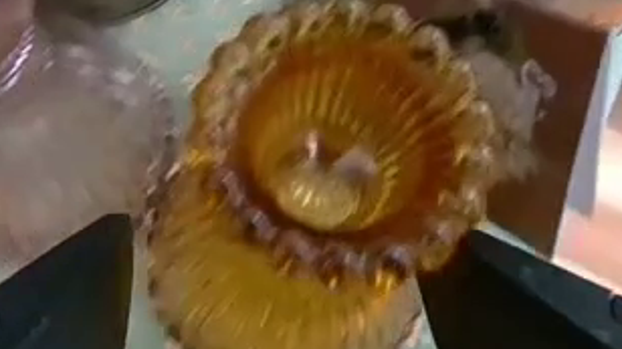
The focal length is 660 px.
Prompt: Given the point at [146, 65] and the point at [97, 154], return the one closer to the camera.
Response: the point at [97, 154]

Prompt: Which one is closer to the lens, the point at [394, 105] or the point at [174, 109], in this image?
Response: the point at [394, 105]

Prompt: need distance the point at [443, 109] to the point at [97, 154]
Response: about 0.079 m

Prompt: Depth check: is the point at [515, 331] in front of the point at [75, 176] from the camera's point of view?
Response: yes

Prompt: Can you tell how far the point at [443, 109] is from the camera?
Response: about 0.094 m

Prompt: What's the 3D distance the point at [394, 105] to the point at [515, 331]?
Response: about 0.034 m

